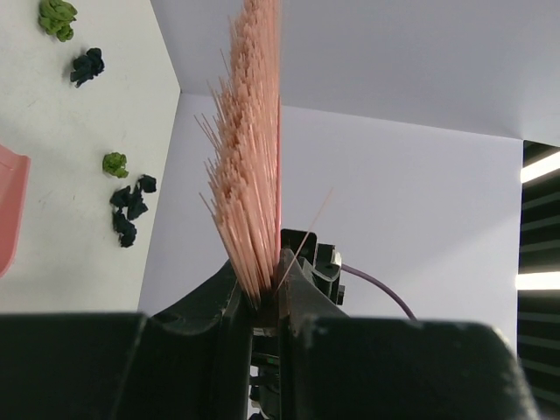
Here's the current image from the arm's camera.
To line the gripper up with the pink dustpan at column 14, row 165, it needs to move 24.6 centimetres to the left.
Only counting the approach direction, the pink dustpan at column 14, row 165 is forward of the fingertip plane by 15.3 centimetres.
